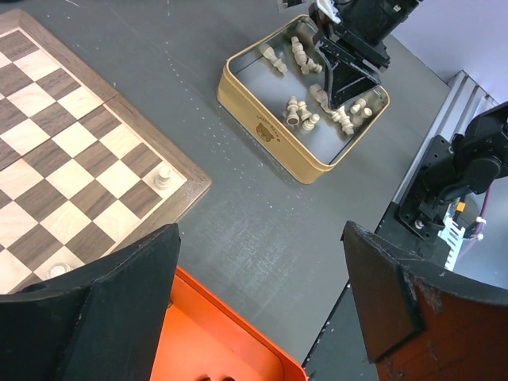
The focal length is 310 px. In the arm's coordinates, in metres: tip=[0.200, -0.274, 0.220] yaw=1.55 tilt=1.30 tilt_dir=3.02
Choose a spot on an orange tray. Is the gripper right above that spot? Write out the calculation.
Orange tray: at (207, 340)
Going straight down, the gripper lands at: (199, 282)
Gap right in the picture ≈ 0.012 m
Gap up in the picture ≈ -0.056 m
Picture right, in the arm's axes = (cos(yaw), sin(yaw)) = (cos(1.55), sin(1.55)) = (0.021, 1.000)
Picture up, in the arm's axes = (-sin(yaw), cos(yaw)) = (-1.000, 0.021)
Move = gap right · picture right + gap up · picture up = 0.012 · (0.021, 1.000) + (-0.056) · (-1.000, 0.021) = (0.056, 0.011) m
New position = tip + move = (0.200, -0.274) + (0.056, 0.011) = (0.256, -0.263) m
Length of the move = √(0.056² + 0.011²) = 0.057 m
Lined up (within 0.02 m)? 0.057 ≥ 0.02, so no
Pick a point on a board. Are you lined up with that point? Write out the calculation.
Board: at (82, 156)
Going straight down, the gripper lands at: (199, 282)
Gap right in the picture ≈ -0.129 m
Gap up in the picture ≈ 0.110 m
Picture right, in the arm's axes = (cos(yaw), sin(yaw)) = (cos(1.55), sin(1.55)) = (0.021, 1.000)
Picture up, in the arm's axes = (-sin(yaw), cos(yaw)) = (-1.000, 0.021)
Move = gap right · picture right + gap up · picture up = -0.129 · (0.021, 1.000) + 0.110 · (-1.000, 0.021) = (-0.113, -0.127) m
New position = tip + move = (0.200, -0.274) + (-0.113, -0.127) = (0.087, -0.401) m
Length of the move = √((-0.113)² + (-0.127)²) = 0.170 m
Lined up (within 0.02 m)? 0.170 ≥ 0.02, so no
